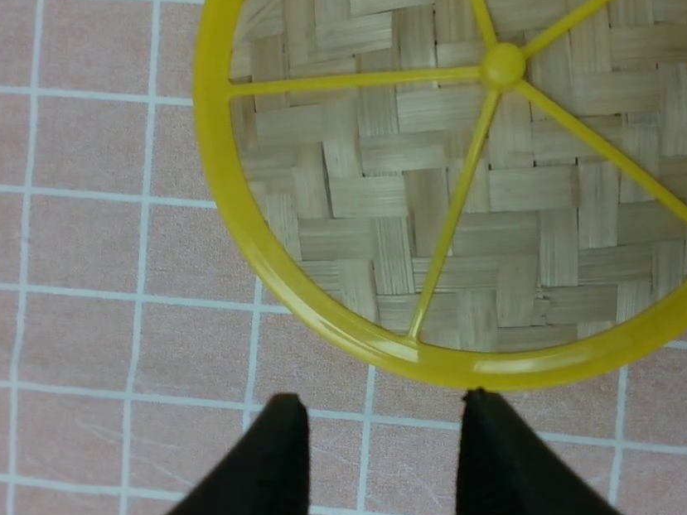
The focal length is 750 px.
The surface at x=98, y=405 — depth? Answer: I'd estimate 0.303 metres.
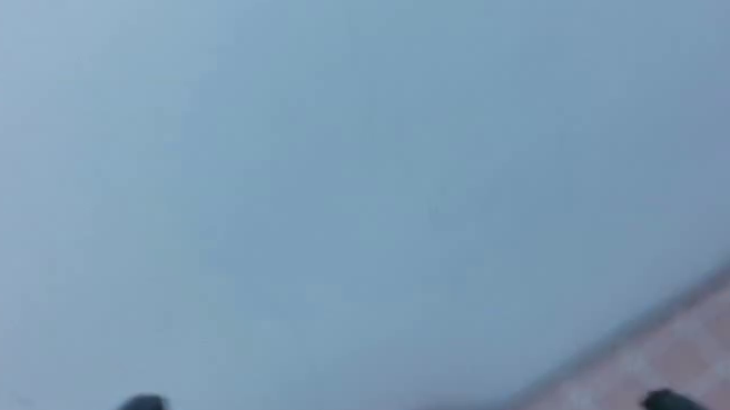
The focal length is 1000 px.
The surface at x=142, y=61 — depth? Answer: I'd estimate 0.358 metres.
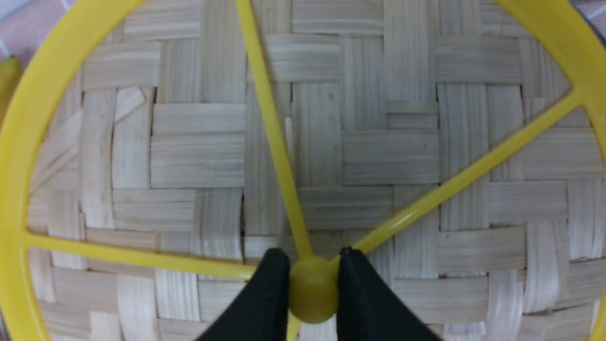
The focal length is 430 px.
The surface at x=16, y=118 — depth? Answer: I'd estimate 0.130 metres.
